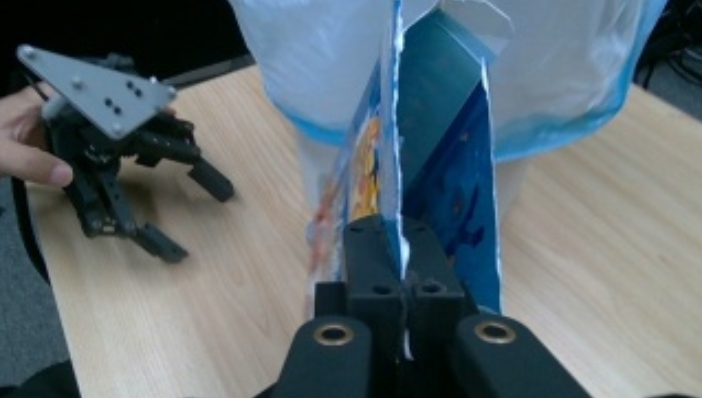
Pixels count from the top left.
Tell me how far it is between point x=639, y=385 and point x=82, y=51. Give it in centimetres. Approx. 149.5 cm.
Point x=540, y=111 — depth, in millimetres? Approx. 244 mm.
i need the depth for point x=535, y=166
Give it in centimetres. Approx. 44.9 cm.
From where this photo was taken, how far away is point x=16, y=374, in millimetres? Approx. 977 mm.
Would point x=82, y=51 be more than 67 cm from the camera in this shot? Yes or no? Yes.
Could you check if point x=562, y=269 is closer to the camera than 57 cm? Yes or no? Yes.
